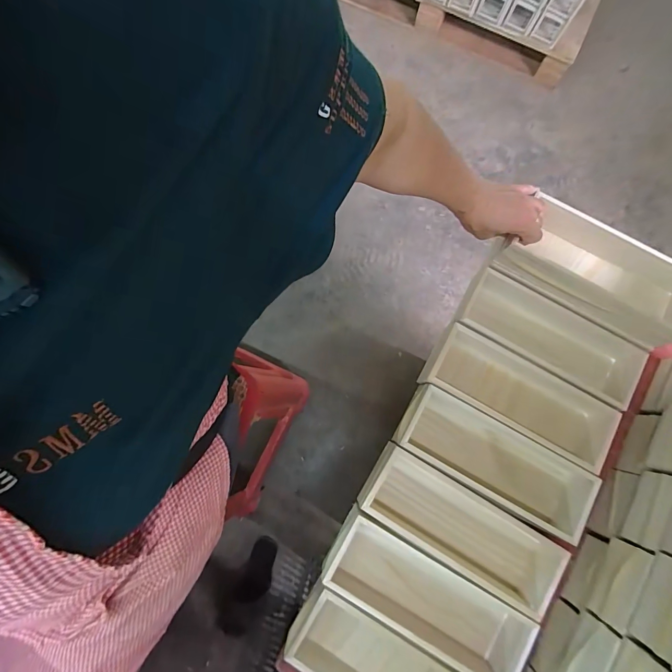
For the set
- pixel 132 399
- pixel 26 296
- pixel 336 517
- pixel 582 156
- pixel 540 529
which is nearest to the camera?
pixel 26 296

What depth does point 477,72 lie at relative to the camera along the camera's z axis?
1252mm

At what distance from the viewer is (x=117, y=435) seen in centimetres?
16.2

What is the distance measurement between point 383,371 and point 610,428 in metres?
0.580

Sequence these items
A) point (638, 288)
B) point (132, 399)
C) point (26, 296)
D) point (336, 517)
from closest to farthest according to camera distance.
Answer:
1. point (26, 296)
2. point (132, 399)
3. point (638, 288)
4. point (336, 517)

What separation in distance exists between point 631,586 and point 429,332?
0.699 meters

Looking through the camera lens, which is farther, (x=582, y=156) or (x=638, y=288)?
(x=582, y=156)

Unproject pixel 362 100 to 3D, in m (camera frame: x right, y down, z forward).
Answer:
(0.016, -0.140, 0.214)

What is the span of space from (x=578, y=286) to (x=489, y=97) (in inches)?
42.05

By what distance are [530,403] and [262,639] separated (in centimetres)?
88.0

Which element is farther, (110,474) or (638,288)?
(638,288)

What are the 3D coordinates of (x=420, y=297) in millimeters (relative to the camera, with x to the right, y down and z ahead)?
(262, -118, 1108)

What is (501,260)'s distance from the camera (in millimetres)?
565

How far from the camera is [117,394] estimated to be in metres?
0.153

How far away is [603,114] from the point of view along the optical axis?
125.7 centimetres

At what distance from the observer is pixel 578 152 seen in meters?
1.231

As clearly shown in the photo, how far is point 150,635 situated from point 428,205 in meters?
1.181

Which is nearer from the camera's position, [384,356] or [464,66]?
[384,356]

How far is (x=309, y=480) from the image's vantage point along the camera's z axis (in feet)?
3.298

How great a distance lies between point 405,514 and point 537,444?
0.225 metres

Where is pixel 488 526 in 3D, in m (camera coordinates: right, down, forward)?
(0.236, 0.296, 0.558)

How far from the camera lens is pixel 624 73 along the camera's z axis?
125.8cm

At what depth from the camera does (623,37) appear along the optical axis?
4.182 feet
